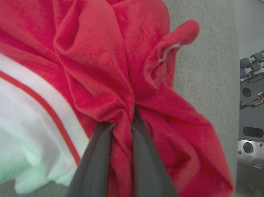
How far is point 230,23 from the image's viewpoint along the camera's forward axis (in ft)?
0.53

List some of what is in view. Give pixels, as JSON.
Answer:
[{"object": "shirt", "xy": [104, 68]}]

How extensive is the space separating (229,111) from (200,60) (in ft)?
0.19

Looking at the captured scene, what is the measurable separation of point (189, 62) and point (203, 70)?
1.7 centimetres

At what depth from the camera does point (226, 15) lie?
0.519ft

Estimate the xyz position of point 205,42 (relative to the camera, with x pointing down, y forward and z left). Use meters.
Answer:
(-0.059, 0.147, -0.077)

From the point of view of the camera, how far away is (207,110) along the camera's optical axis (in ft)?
0.45

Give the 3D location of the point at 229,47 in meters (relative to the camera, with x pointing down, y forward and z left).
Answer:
(-0.057, 0.155, -0.107)

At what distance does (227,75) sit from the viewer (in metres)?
0.15

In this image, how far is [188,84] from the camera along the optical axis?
0.13 m

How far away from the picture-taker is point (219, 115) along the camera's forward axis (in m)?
0.14

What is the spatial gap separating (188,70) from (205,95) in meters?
0.03

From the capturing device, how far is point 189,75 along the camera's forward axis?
0.14 metres

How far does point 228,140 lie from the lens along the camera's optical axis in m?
0.14

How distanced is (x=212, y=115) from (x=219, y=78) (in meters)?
0.04
